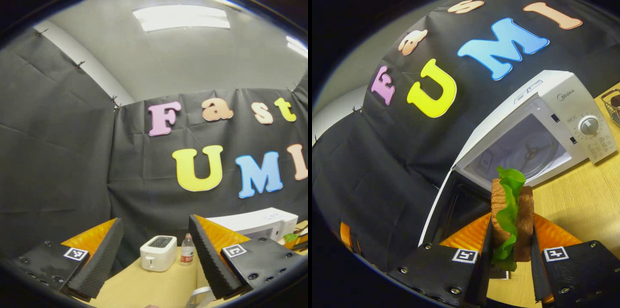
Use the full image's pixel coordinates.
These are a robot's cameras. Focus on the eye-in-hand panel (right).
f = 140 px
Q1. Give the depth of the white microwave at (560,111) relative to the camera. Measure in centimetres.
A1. roughly 17.9cm

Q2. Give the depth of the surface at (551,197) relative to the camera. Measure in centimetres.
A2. roughly 29.0cm

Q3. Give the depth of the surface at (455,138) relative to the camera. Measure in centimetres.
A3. roughly 75.7cm

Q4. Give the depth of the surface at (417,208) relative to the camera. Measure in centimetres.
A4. roughly 112.7cm

